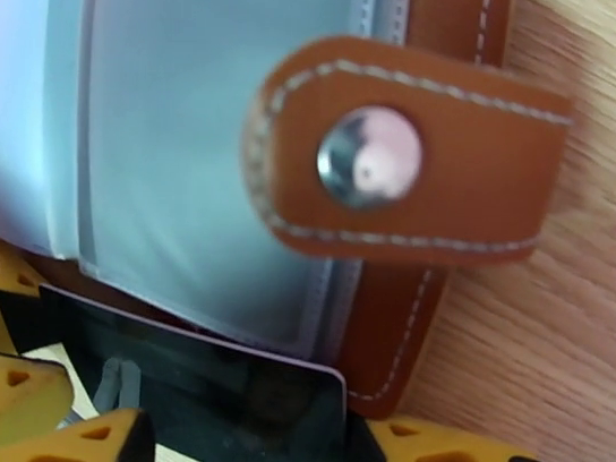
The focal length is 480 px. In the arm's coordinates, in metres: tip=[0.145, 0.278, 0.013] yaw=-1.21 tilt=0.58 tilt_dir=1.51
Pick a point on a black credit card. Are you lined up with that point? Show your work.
Black credit card: at (251, 413)
Spot straight below the gripper: (265, 422)
Error right in the image ≈ -0.004 m
Error up in the image ≈ 0.001 m
Image right, in the arm's axes = (cos(yaw), sin(yaw)) = (cos(-1.21), sin(-1.21)) = (0.353, -0.936)
Image up, in the arm's axes = (-sin(yaw), cos(yaw)) = (0.936, 0.353)
Move = error right × image right + error up × image up = -0.004 × (0.353, -0.936) + 0.001 × (0.936, 0.353) = (0.000, 0.004) m
Target = tip + move = (0.145, 0.278) + (0.000, 0.004) = (0.145, 0.282) m
Distance to move = √(0.000² + 0.004²) = 0.004 m
Lined up (within 0.02 m)? 0.004 < 0.02, so yes
